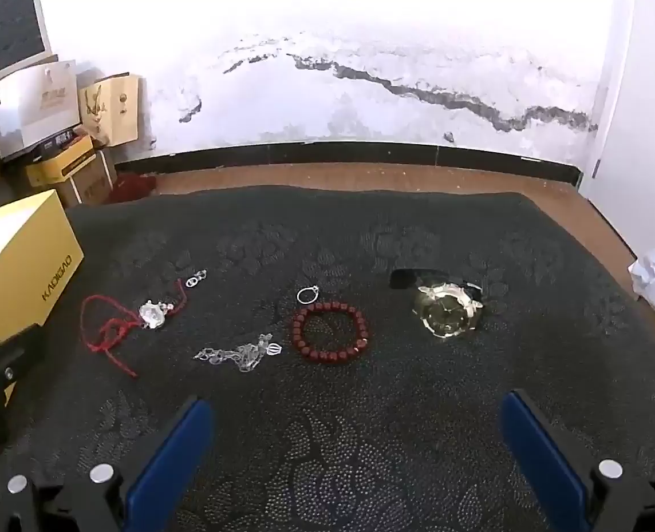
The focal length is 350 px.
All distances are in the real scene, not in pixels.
The segment joining the spot at (166, 189) and the spot at (402, 389) has a length of 162 cm.
The vector from the spot at (399, 230) to the spot at (390, 36) has a length of 127 cm.
The estimated depth of the spot at (347, 90) from the camera is 142 cm.
From the lens, the spot at (399, 230) is about 41 cm away.
Relative to the camera, the spot at (288, 345) sits at a depth of 29 cm.
In this photo, of the spot at (166, 189) and the spot at (313, 59), the one closer to the camera is the spot at (313, 59).
Between the spot at (390, 36) and the spot at (402, 389), the nearer to the camera turns out to be the spot at (402, 389).
